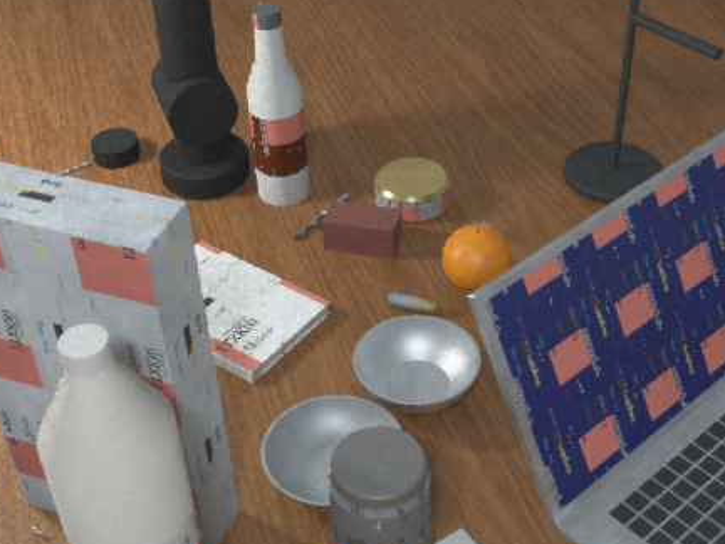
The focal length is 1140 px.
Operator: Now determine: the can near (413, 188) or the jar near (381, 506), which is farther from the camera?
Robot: The farther one is the can.
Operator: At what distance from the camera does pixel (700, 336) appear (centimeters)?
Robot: Looks like 101.6 centimetres.
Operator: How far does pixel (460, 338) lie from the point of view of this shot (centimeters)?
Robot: Estimated at 107.5 centimetres.
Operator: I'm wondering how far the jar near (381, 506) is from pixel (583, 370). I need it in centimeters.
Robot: I'd say 22.3 centimetres.
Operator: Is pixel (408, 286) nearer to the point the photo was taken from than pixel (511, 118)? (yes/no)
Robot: Yes.
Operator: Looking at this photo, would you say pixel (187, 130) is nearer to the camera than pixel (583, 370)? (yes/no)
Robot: No.
